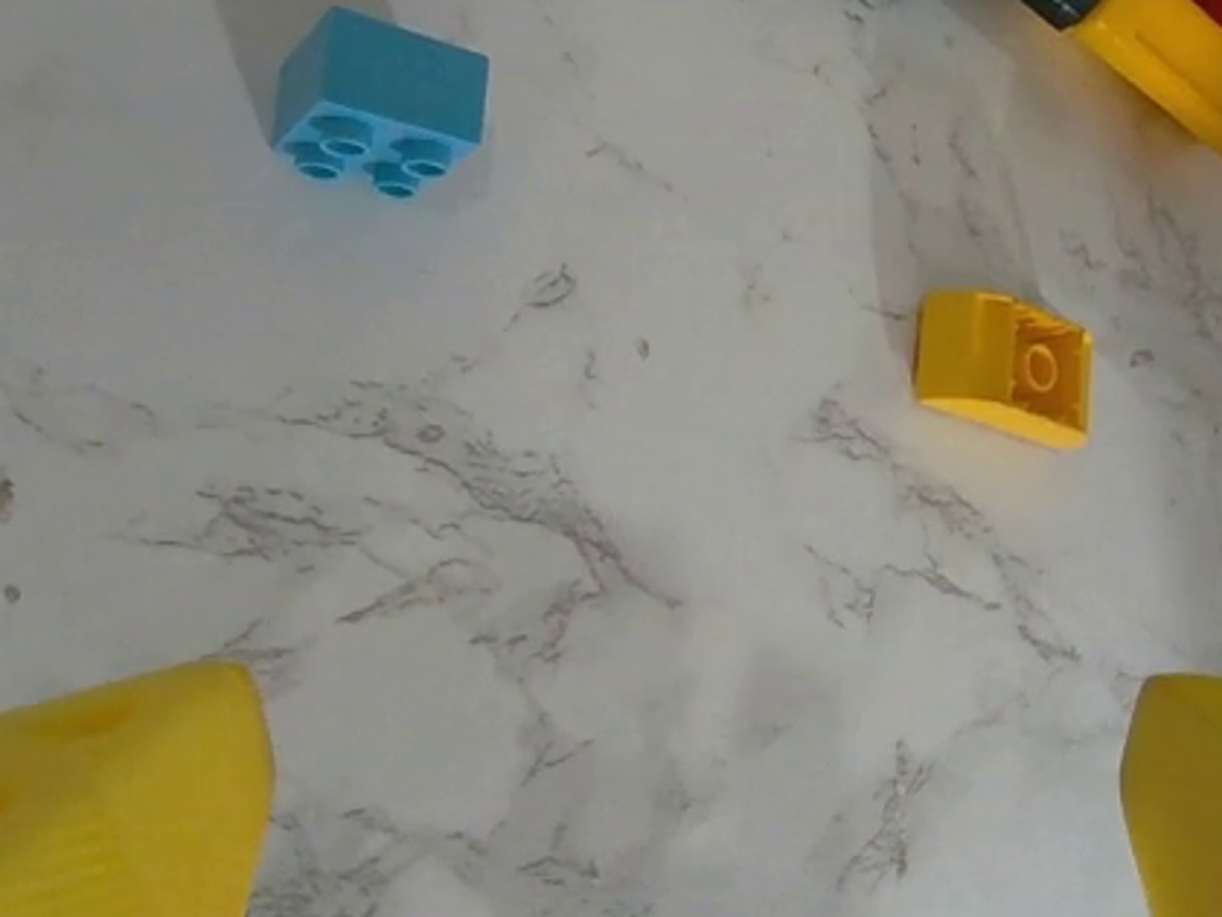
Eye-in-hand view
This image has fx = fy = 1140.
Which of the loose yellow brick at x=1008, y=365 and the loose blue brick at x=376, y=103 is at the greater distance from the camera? It's the loose yellow brick.
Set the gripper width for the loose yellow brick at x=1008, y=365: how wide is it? Looks like 3.6 cm.
